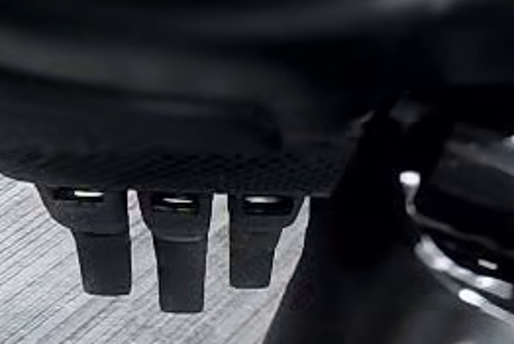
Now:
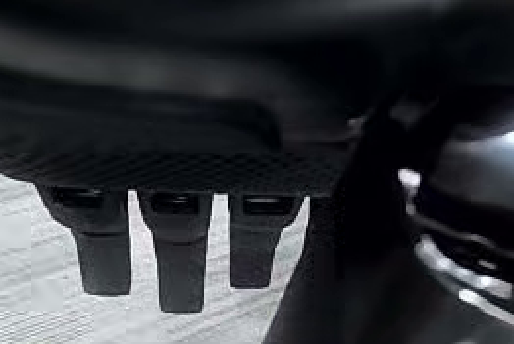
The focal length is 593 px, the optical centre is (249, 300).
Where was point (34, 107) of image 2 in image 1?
on the gripper
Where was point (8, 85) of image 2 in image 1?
on the gripper
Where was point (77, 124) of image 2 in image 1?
on the gripper
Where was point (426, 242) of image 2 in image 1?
on the gripper
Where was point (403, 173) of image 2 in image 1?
on the gripper
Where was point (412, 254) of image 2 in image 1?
on the gripper
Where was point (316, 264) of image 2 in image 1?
on the gripper
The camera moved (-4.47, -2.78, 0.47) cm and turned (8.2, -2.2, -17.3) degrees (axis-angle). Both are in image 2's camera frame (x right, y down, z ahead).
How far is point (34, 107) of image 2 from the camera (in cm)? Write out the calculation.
Same point in image 1: it moves with the camera, so can't triangulate
Depth by eye ≈ 6.4 cm
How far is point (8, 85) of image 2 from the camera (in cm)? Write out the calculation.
Same point in image 1: it moves with the camera, so can't triangulate
Depth by eye ≈ 6.1 cm
